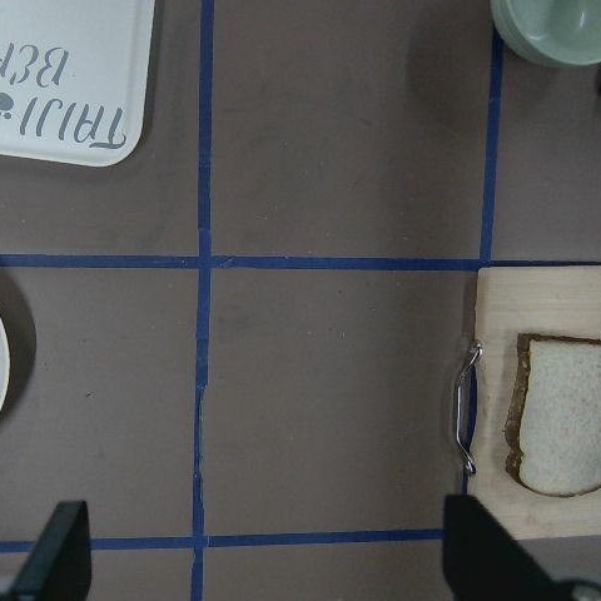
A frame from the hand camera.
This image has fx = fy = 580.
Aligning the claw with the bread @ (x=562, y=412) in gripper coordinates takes 27 centimeters to the right and 7 centimeters down.
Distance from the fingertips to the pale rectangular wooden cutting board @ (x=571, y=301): 43 centimeters.
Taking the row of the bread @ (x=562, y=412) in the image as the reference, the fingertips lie below it.
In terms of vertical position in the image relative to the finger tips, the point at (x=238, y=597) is further down.
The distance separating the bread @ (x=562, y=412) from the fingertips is 42 centimeters.
